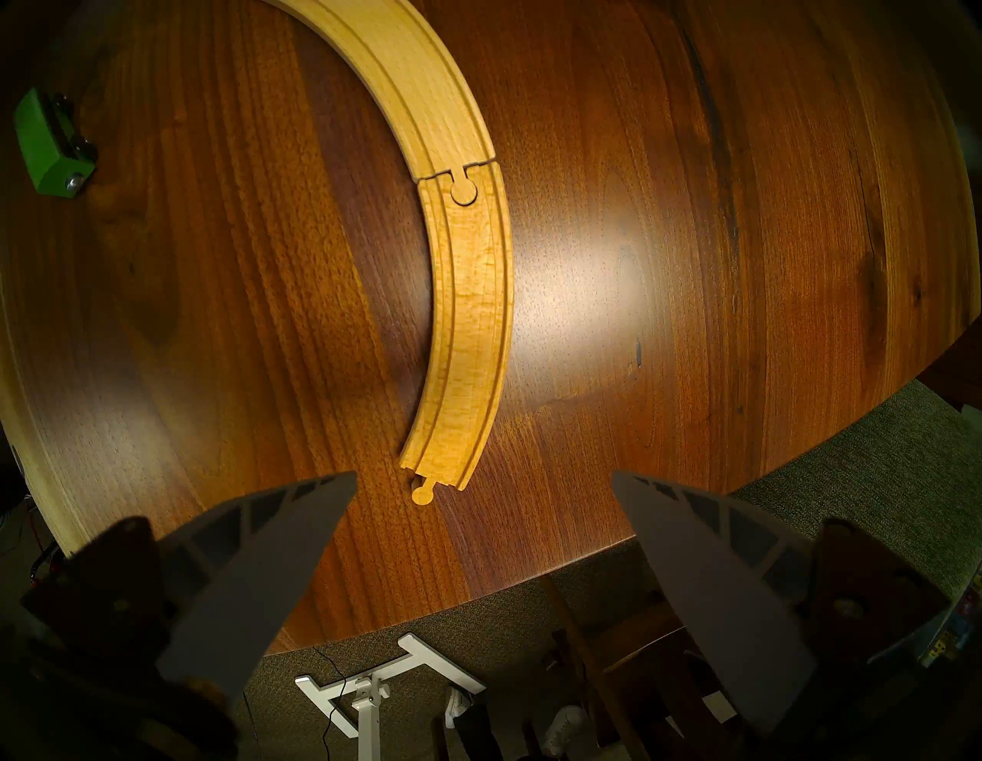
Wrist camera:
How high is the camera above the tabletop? approx. 7.6 inches
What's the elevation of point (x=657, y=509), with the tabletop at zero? approx. 5.1 inches
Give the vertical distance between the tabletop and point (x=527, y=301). approx. 0.0 inches
